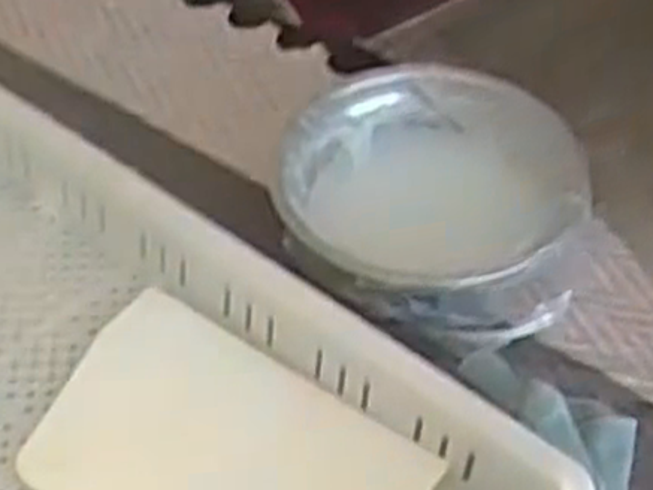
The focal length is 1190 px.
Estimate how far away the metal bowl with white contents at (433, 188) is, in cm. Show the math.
Edge pixels: (273, 204), (592, 204)
Real size ≈ 17.4 cm
Size in pixels = 592 - 273 = 319 px
Depth = focal length × real size / size in pixels = 1190 × 17.4 / 319 = 64.9 cm
